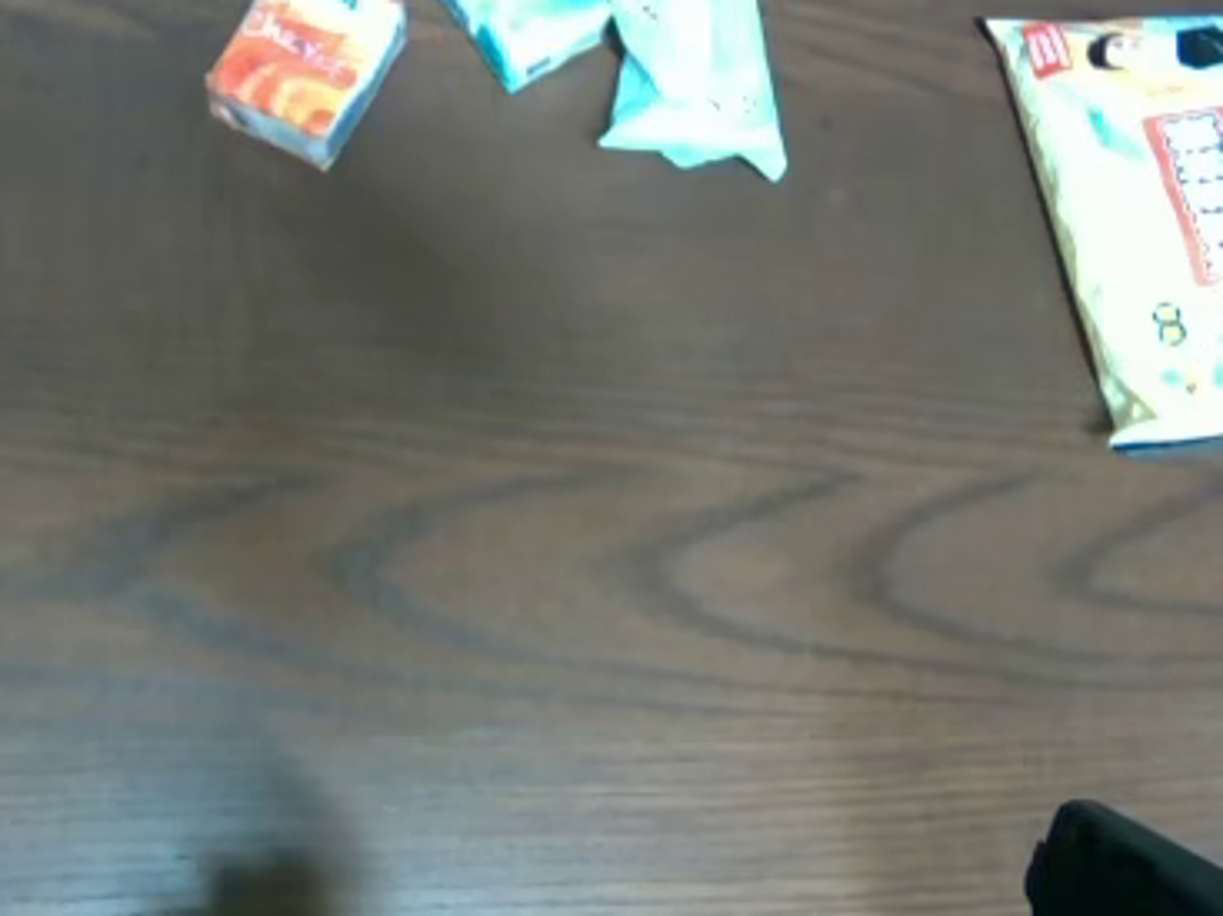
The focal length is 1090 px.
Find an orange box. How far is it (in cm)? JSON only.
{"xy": [324, 31], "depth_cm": 42.1}
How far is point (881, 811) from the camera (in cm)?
42.5
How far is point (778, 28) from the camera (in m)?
0.492
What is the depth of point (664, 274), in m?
0.456
